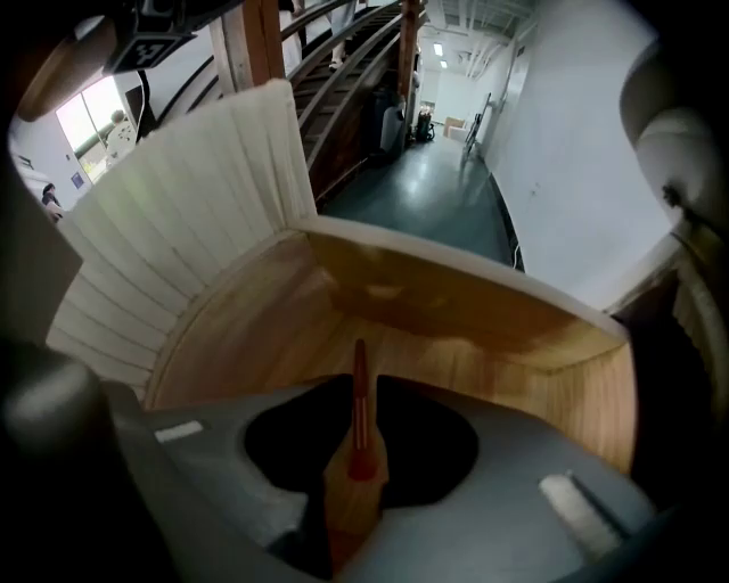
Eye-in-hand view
- how far past pixel (437, 218) is pixel (436, 144), depth-wise
(Unit: inches) Format: JSON
- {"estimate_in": 48}
- how far past pixel (522, 240) is pixel (440, 189), depth-wise
(Unit: inches) Format: JSON
- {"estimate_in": 22}
- Depth reading at pixel (328, 193), in inches? Format: JSON
- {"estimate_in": 45}
- Pixel (326, 210) is how far from the camera, in inches? Format: JSON
- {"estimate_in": 46}
- Give the depth of pixel (490, 221) relative to the camera. (Unit: inches) Format: JSON
- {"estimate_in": 48}
